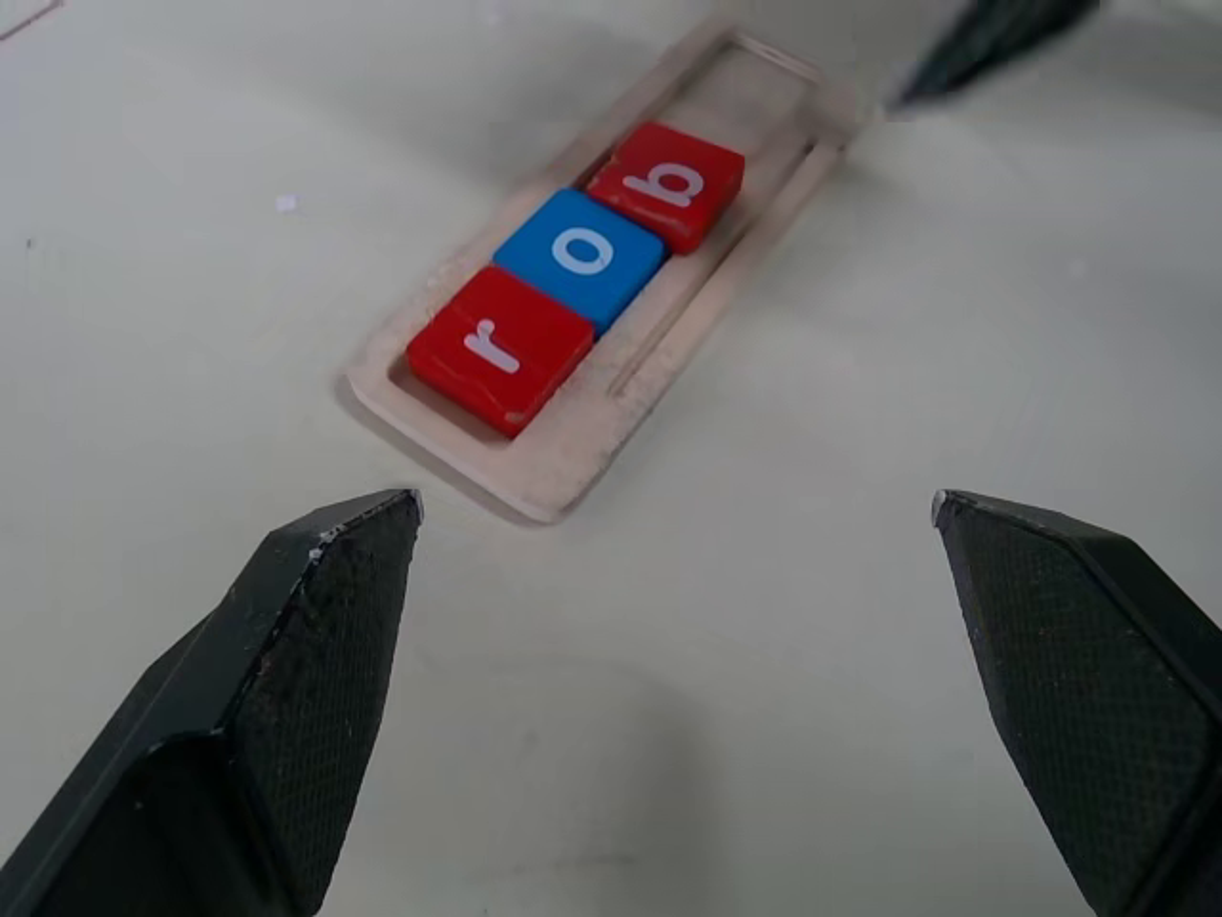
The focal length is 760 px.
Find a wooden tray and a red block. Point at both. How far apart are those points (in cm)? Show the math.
Wooden tray: pixel (722, 86), depth ≈ 22.5 cm
Red block: pixel (669, 180), depth ≈ 19.2 cm
Difference in the image plane ≈ 4.5 cm
Depth difference = 22.5 - 19.2 = 3.3 cm
Total distance = sqrt(difference in the image plane^2 + depth difference^2) = sqrt(4.5^2 + 3.3^2) = 5.6 cm
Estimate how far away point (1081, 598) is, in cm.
7.0
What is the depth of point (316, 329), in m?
0.176
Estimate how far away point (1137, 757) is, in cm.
6.3
